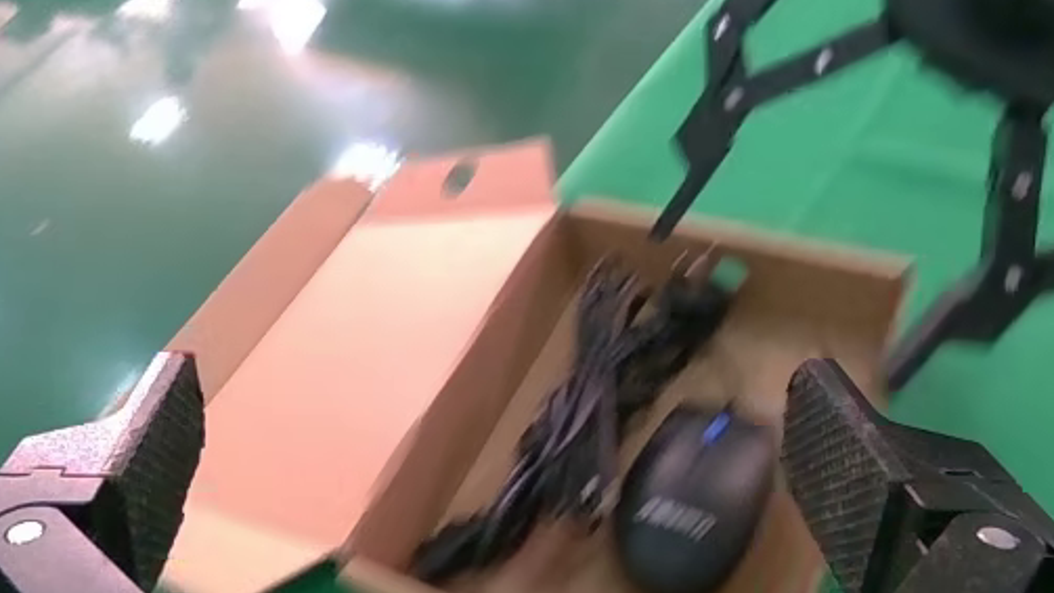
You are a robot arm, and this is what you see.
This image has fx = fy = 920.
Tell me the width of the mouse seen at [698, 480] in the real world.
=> The mouse seen at [698, 480]: about 6 cm.
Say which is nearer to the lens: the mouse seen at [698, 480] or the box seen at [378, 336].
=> The mouse is in front.
